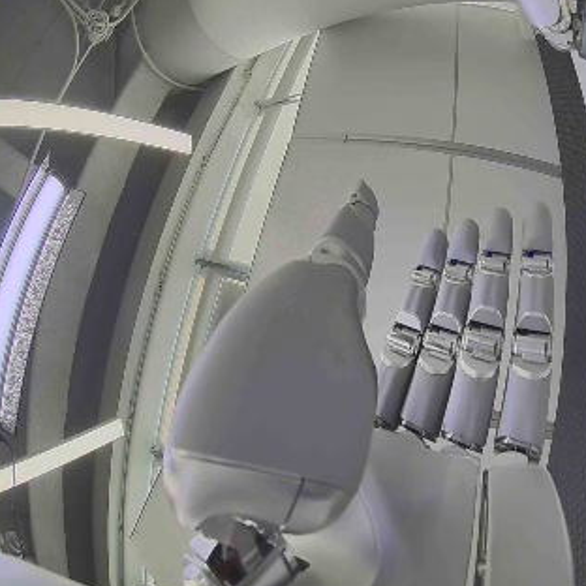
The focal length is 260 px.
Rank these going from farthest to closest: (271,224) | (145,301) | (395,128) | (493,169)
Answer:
(145,301)
(271,224)
(395,128)
(493,169)

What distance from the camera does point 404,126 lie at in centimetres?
99.1

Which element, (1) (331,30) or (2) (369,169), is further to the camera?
(1) (331,30)

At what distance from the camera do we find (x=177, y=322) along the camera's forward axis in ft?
6.277

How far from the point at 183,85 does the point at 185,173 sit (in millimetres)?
857

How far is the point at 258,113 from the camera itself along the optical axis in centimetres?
204.6

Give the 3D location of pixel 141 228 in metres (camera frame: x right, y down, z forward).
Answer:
(-1.228, -0.396, 1.878)

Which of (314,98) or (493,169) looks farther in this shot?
(314,98)

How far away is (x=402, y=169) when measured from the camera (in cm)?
96.1

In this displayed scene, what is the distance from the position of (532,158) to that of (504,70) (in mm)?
459

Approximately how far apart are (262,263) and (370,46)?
1210mm

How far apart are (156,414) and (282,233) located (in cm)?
156.0

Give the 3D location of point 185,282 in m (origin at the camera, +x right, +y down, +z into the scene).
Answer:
(-0.840, -0.059, 1.920)

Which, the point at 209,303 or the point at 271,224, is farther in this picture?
the point at 209,303

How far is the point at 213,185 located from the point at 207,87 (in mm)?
804

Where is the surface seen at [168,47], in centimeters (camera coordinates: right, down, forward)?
(-107.6, -151.0, 158.3)

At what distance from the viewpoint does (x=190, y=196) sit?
1850 millimetres

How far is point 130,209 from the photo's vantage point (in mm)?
1924

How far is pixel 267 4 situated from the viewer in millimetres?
1152

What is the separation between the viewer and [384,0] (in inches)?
38.17

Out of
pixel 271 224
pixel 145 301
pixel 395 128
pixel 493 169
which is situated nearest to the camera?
pixel 493 169

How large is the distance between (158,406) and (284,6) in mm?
2357

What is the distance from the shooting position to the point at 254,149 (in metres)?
1.950
